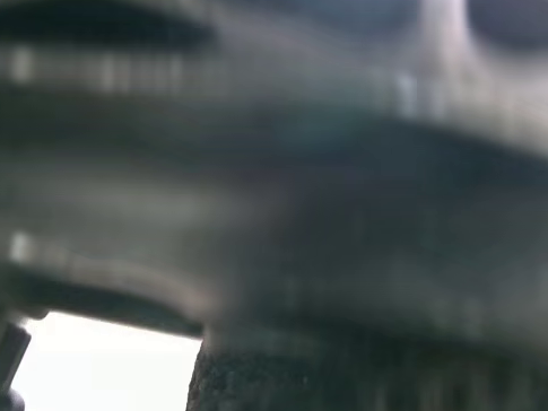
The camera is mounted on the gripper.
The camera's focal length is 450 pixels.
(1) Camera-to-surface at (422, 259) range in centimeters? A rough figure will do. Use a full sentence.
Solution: In this image, the depth of the surface at (422, 259) is roughly 7 centimeters.
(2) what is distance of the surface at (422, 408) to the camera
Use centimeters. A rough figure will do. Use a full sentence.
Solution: From the lens, the surface at (422, 408) is about 6 centimeters away.
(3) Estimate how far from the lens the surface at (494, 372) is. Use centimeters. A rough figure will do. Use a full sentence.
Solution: The depth of the surface at (494, 372) is 7 centimeters.
